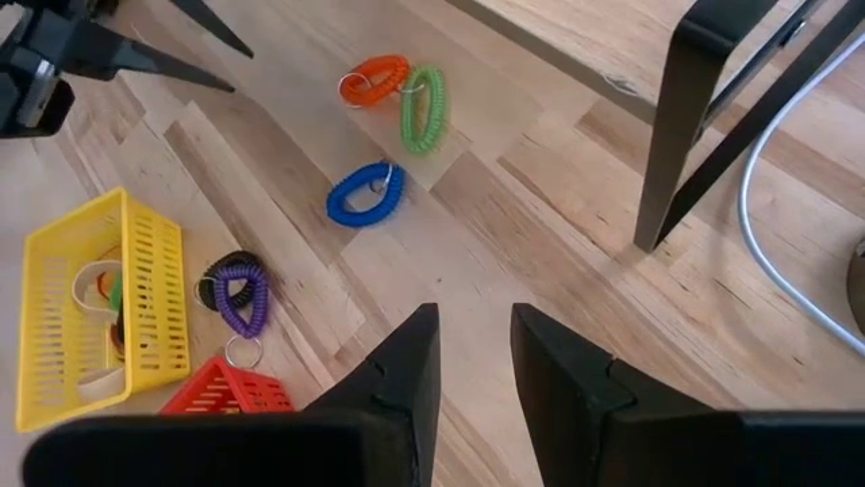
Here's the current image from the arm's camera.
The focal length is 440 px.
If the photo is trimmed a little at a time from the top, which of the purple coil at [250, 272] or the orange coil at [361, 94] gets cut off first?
the orange coil
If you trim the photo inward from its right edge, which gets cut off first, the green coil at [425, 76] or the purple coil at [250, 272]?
the green coil
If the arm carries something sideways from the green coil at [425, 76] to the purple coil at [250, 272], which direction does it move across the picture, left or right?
left
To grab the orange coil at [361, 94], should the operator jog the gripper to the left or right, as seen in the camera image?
left
